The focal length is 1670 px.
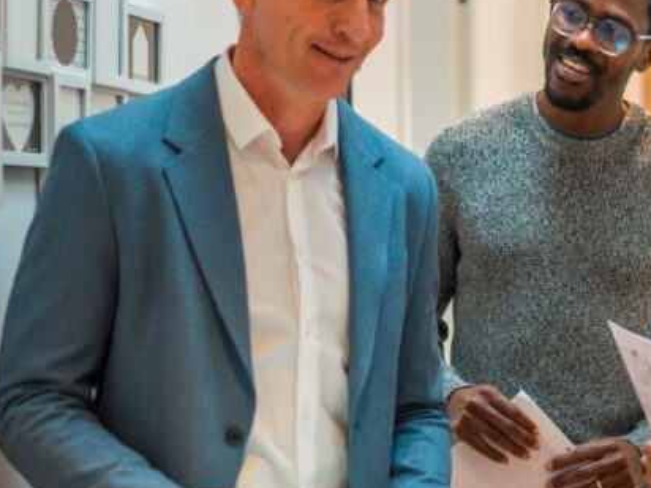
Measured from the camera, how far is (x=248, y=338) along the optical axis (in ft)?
5.44

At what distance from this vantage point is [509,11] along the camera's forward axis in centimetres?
513

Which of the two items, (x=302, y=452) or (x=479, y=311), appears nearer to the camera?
(x=302, y=452)

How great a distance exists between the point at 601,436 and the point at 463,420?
21 centimetres

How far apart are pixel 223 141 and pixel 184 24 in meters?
0.83

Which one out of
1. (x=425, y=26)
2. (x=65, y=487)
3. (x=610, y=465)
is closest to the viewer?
(x=65, y=487)

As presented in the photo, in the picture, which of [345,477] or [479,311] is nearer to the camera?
[345,477]

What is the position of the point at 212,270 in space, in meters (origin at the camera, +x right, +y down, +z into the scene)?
(-0.11, 0.03, 1.65)

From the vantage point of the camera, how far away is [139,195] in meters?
1.65

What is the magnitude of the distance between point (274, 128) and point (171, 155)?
13 centimetres

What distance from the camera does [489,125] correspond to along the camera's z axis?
8.00ft

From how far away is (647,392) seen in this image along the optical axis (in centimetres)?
178

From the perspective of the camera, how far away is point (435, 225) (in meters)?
1.88

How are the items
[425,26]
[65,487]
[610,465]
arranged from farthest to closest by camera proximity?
[425,26] → [610,465] → [65,487]

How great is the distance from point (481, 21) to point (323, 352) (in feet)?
10.2

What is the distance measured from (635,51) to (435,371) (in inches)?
27.6

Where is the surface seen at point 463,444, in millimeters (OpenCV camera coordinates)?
(188, 274, 2272)

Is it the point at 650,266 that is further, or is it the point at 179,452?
the point at 650,266

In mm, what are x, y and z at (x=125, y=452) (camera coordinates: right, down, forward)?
(-186, 196, 1594)

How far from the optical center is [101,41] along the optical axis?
215 centimetres

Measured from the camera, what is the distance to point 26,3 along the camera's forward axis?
1.93 m

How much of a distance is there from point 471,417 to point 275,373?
0.61 m

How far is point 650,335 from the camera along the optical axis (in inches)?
92.2
